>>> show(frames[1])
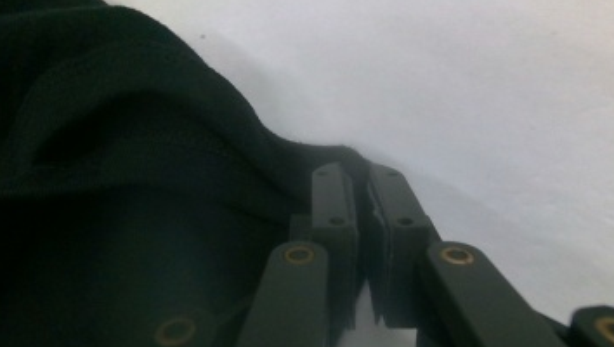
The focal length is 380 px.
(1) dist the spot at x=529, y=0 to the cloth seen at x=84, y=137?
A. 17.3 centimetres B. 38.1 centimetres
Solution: A
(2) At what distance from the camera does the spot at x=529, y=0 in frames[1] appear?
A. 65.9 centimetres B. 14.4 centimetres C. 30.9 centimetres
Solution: B
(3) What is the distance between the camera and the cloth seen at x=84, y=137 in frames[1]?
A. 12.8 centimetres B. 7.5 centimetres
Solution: A
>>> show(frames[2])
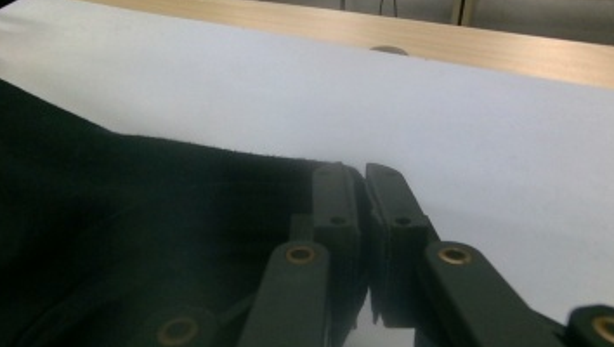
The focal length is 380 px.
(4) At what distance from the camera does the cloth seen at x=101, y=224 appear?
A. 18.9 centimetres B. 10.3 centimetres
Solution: A
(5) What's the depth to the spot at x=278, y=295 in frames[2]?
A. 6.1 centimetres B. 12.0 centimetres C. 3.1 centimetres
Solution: A
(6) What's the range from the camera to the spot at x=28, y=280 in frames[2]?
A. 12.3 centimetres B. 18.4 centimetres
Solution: B
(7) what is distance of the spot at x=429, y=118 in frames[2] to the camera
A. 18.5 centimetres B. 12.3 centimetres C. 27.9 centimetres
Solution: C
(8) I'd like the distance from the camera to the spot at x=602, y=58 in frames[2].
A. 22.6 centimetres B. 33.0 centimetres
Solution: B
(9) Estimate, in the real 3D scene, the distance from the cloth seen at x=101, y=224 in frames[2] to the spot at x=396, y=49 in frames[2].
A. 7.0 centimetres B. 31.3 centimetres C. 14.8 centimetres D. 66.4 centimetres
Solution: B
